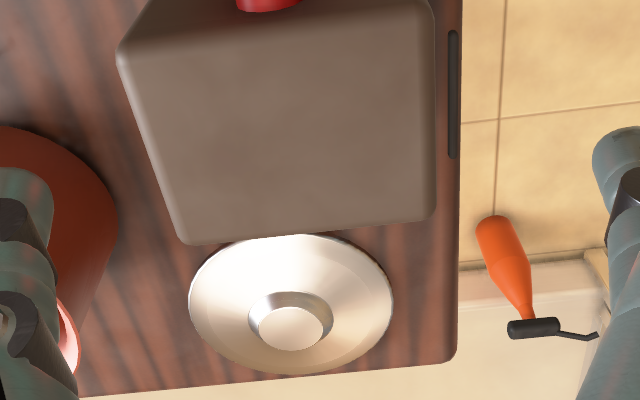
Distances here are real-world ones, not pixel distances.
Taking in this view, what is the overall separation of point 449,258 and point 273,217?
0.568ft

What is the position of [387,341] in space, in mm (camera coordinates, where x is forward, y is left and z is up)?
(437, -50, -105)

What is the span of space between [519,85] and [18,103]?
105.7 cm

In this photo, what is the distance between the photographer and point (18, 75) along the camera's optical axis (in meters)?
0.307

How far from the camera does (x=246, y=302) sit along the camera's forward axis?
393 millimetres

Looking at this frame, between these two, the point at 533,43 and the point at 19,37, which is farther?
the point at 533,43

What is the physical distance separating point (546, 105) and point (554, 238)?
14.83 inches

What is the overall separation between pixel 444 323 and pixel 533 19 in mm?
865

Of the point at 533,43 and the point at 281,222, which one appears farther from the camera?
the point at 533,43

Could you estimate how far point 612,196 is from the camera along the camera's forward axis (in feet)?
0.351

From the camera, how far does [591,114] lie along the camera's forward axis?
1.231 meters

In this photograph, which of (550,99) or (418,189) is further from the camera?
(550,99)

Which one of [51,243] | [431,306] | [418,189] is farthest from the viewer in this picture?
[431,306]

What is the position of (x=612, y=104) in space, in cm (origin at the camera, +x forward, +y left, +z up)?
(121.8, -60.8, 19.8)

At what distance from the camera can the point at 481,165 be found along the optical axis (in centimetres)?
130.3

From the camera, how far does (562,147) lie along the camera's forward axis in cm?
127.9

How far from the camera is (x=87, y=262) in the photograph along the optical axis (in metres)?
0.309

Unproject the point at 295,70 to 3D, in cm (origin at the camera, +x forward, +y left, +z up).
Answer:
(21.7, 0.9, 4.8)

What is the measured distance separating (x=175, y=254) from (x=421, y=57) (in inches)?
9.06

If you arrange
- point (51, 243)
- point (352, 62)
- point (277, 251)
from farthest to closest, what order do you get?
point (277, 251)
point (51, 243)
point (352, 62)

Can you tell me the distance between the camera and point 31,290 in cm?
9.3

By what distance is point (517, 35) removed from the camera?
1127mm

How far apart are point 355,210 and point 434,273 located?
0.160m
